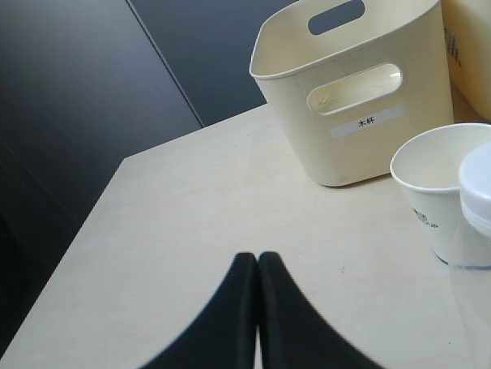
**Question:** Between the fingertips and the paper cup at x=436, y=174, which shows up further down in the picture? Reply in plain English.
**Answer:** In the picture, the fingertips appear further down.

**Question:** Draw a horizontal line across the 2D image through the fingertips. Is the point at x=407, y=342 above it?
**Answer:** No.

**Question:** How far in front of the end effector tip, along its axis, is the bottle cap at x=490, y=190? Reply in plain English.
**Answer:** The approach depth from the fingertips to the bottle cap at x=490, y=190 is about 6.3 cm.

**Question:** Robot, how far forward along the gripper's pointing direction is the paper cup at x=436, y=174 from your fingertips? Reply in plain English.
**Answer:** Projected onto the approach axis, the distance from the fingertips to the paper cup at x=436, y=174 comes to 19.2 cm.

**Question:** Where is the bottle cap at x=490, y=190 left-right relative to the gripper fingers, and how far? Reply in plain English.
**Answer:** The lateral shift required before the jaws line up with the bottle cap at x=490, y=190 is 10.3 cm to the right.

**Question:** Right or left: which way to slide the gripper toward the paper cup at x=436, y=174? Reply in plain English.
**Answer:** To center on the paper cup at x=436, y=174, the arm must translate right.

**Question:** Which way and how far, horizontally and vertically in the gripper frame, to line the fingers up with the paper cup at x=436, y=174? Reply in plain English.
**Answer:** To center the paper cup at x=436, y=174 on the tool axis, the gripper moves 14.1 cm to the right and 3.6 cm down.

